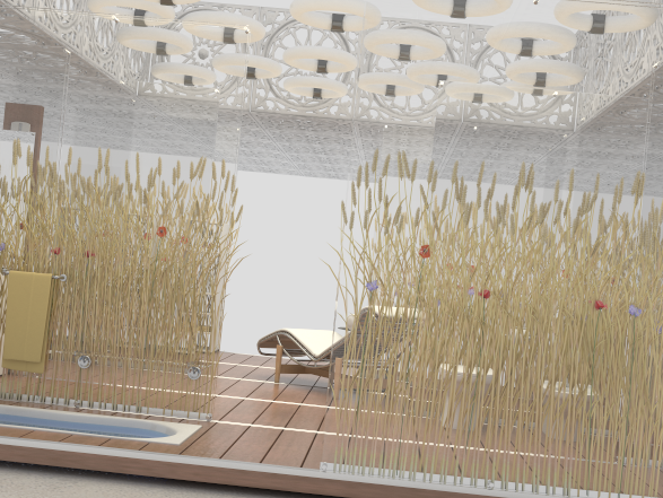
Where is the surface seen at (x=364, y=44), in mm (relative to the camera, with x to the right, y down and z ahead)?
(173, -1076, 5291)

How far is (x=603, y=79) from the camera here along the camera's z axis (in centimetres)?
521

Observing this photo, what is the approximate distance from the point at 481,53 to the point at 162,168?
7.81 ft

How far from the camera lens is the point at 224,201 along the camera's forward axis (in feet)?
21.6

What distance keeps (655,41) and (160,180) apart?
10.5 ft

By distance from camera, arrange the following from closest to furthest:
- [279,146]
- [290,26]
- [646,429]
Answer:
[646,429]
[290,26]
[279,146]

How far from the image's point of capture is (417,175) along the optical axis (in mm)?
5256

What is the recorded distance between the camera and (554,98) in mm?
5226

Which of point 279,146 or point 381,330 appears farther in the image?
point 279,146

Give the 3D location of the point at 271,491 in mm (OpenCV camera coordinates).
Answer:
(-325, 1319, 5422)

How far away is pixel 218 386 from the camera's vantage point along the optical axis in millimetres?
8399

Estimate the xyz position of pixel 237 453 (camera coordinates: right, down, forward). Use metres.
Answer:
(-0.52, 1.14, 5.56)

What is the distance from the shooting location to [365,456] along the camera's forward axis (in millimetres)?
5233

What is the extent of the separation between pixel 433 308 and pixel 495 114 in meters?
1.07

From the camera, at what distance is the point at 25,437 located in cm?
544

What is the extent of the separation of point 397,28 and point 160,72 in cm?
198

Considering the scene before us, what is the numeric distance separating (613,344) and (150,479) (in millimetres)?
2578

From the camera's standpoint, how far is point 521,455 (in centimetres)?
519

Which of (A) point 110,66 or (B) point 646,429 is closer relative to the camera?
(B) point 646,429

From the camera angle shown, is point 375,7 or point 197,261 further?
point 197,261

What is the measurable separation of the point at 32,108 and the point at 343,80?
18.1ft

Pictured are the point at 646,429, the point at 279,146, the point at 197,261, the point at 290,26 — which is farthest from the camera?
the point at 279,146

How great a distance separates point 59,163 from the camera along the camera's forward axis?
6644mm
